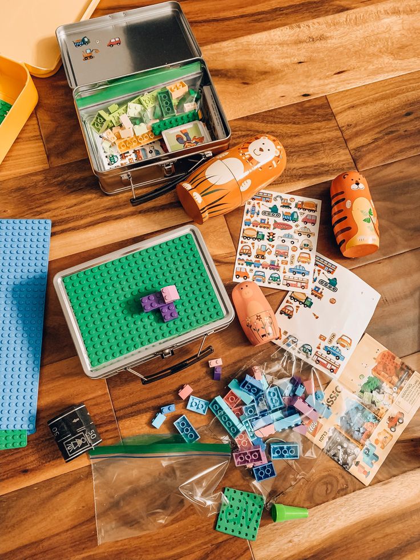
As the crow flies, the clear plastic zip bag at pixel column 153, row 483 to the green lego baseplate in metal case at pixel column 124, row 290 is 0.23 m.
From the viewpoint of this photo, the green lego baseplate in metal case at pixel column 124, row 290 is 0.78 m away.
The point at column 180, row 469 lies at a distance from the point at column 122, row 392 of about 0.11 m.
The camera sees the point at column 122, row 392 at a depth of 0.84 m.
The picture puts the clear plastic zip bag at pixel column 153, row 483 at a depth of 0.82 m.
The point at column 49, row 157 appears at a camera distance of 0.89 m.
